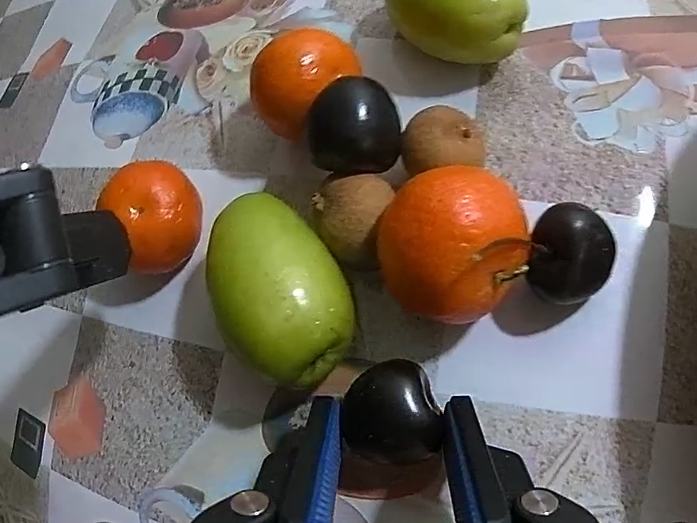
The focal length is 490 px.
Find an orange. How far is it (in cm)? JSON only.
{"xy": [453, 243], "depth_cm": 11.1}
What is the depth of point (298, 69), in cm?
13.5
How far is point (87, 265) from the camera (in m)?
0.107
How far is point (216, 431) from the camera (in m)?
0.145
